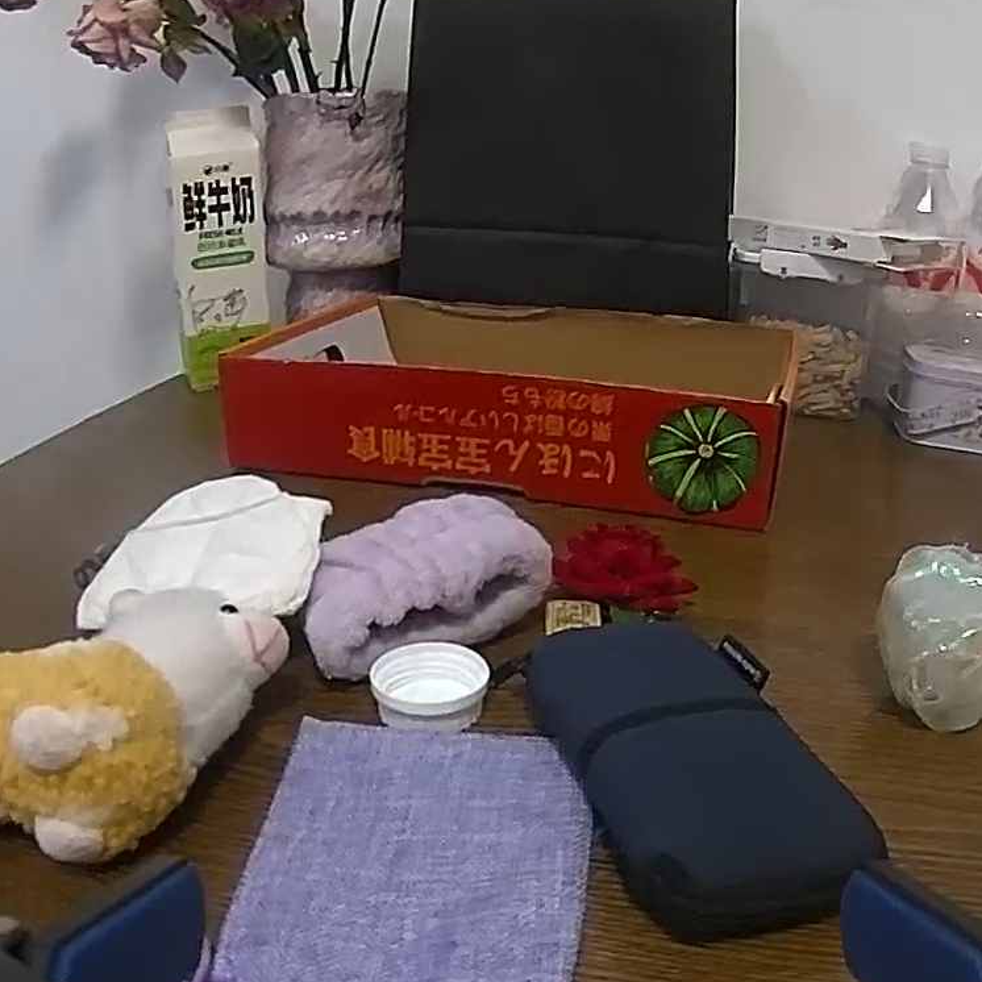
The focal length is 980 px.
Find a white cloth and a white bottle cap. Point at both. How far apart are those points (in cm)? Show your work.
White cloth: at (216, 552), depth ≈ 37.2 cm
White bottle cap: at (429, 683), depth ≈ 33.5 cm
Gap in the image plane ≈ 10.2 cm
Depth gap = 37.2 - 33.5 = 3.7 cm
Straight-line distance = √(gap in the image plane² + depth gap²) = √(10.2² + 3.7²) = 10.9 cm
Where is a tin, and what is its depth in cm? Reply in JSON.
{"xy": [966, 400], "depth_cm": 64.0}
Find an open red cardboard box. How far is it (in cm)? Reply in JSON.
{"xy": [512, 440], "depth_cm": 51.2}
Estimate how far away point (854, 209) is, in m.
0.722
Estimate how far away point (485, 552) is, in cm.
36.2
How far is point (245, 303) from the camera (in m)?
0.735
